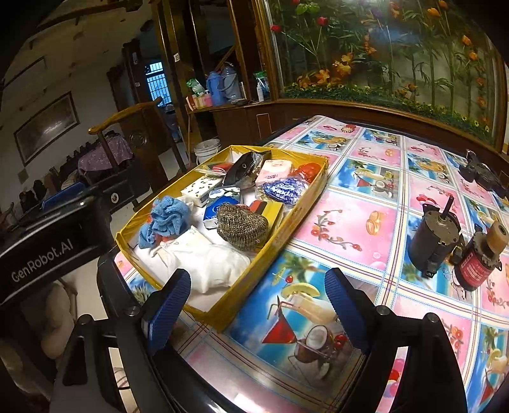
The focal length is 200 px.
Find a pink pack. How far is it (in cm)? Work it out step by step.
Pixel: (274, 168)
Endpoints: (258, 174), (292, 164)
Size in pixels = sqrt((292 - 258)**2 + (174 - 164)**2) = 35 px
Real size ~ 6.4 cm
Depth = focal length * real size / size in pixels = 200 * 6.4 / 35 = 36.6 cm
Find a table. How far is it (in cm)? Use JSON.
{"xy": [366, 203], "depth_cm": 27.8}
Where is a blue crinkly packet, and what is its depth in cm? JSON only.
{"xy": [282, 189], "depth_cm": 28.0}
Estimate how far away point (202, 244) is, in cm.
23.3
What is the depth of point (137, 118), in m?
0.80
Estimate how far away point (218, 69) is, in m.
1.63
